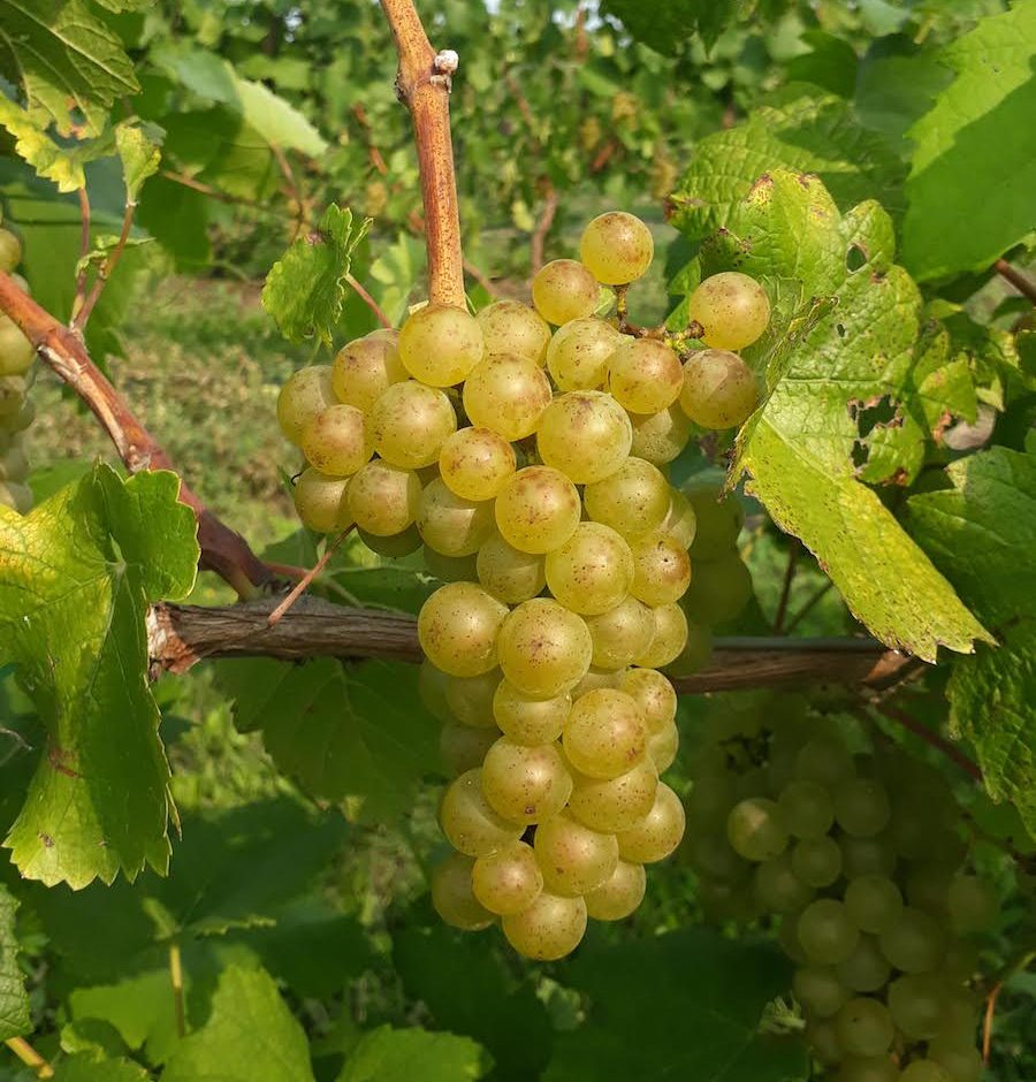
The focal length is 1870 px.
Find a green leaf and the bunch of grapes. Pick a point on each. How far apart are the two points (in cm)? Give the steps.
Green leaf: pixel (313, 277), depth ≈ 34.6 cm
Bunch of grapes: pixel (536, 563), depth ≈ 32.1 cm
Gap across the image ≈ 6.7 cm
Depth gap = 34.6 - 32.1 = 2.5 cm
Total distance = sqrt(gap across the image^2 + depth gap^2) = sqrt(6.7^2 + 2.5^2) = 7.2 cm
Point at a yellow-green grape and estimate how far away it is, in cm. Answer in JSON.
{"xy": [543, 648], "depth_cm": 31.1}
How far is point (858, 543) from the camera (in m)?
0.325
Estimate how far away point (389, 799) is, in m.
0.449
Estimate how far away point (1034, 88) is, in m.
0.370
